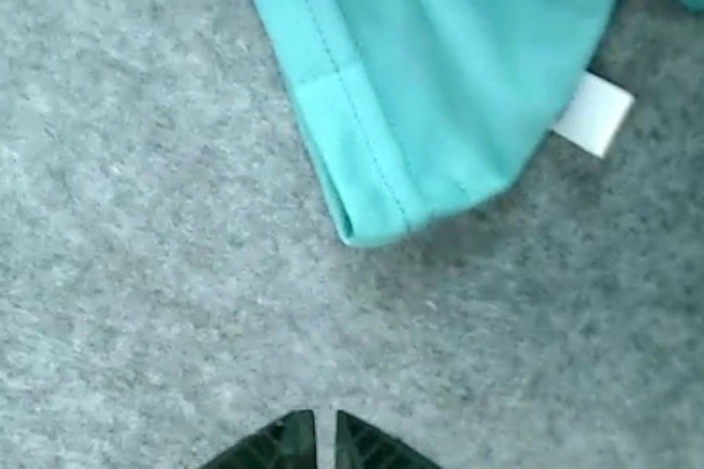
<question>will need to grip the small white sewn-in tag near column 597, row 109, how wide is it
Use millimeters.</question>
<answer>roughly 12 millimeters</answer>
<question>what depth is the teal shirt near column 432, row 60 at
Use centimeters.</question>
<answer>roughly 15.0 centimeters</answer>
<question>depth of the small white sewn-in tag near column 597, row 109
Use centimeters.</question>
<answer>roughly 14.5 centimeters</answer>
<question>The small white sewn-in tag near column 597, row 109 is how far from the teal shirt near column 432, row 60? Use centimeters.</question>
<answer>roughly 3.7 centimeters</answer>
